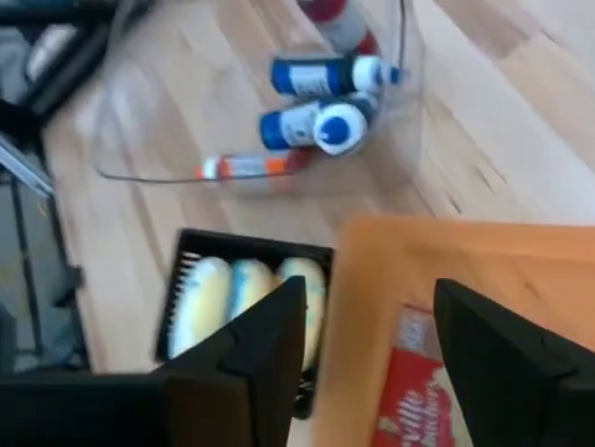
- remaining end effector advance to the blue cap at [274, 140] in cm? Leave out the unit.
= 25
- Tell me whether the red popcorn packet is left or right of the end effector.
= right
- Check: the blue cap at [274, 140] lies to the left of the end effector? Reply YES or NO.
= YES
- Determine the axial distance between the fingertips and the small bottle at [340, 75]. Answer in cm. Leave out the unit.
= 24
- In the robot's wrist image, does the tool tip move up or down to aim at the red popcorn packet?
= down
